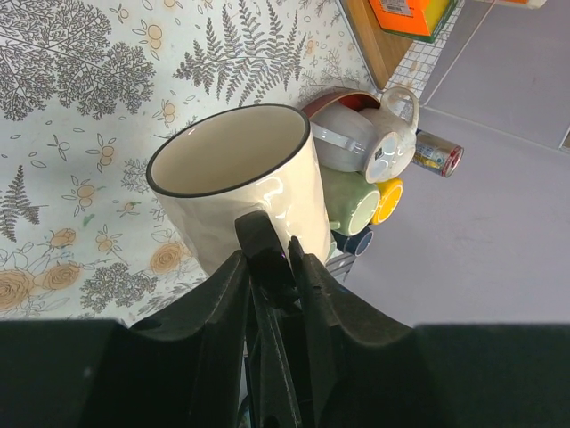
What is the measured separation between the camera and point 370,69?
0.472 metres

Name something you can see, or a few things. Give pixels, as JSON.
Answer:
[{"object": "cream mug", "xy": [240, 169]}]

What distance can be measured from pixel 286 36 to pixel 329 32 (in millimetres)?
68

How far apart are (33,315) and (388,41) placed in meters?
0.501

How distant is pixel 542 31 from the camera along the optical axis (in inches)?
22.00

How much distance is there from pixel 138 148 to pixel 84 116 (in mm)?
51

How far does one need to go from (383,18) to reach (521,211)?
43.4 cm

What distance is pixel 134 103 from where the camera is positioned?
0.880 feet

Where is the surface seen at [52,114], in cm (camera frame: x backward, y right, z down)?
(-23.2, -15.1, -6.9)

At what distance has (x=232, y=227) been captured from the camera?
0.154m

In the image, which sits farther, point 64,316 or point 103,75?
point 64,316

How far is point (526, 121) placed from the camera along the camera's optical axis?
588 mm

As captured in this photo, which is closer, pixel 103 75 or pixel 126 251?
pixel 103 75

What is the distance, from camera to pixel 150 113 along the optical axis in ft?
0.926

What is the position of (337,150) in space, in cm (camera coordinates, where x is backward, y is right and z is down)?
(-41.2, 6.9, -7.9)

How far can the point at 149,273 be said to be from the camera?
374 mm

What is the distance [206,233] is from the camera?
158 millimetres

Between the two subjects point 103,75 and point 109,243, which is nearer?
point 103,75
